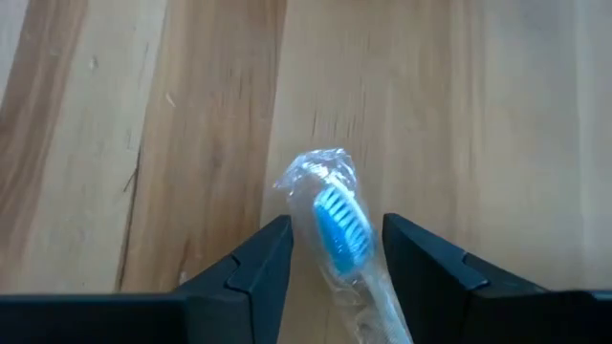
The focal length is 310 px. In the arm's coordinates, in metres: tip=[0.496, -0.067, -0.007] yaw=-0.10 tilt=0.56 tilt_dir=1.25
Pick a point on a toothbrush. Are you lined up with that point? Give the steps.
Toothbrush: at (345, 227)
Where the gripper would land: (342, 224)
Gap right in the image ~ -0.003 m
Gap up in the image ~ -0.001 m
Image right, in the arm's axes = (cos(yaw), sin(yaw)) = (cos(-0.10), sin(-0.10)) = (0.995, -0.100)
Image up, in the arm's axes = (-sin(yaw), cos(yaw)) = (0.100, 0.995)
Move = gap right * image right + gap up * image up = -0.003 * (0.995, -0.100) + (-0.001) * (0.100, 0.995) = (-0.003, -0.001) m
Goal = tip + move = (0.496, -0.067) + (-0.003, -0.001) = (0.493, -0.068) m
Length of the move = sqrt((-0.003)**2 + (-0.001)**2) = 0.003 m
Lined up (within 0.02 m)? 0.003 < 0.02, so yes
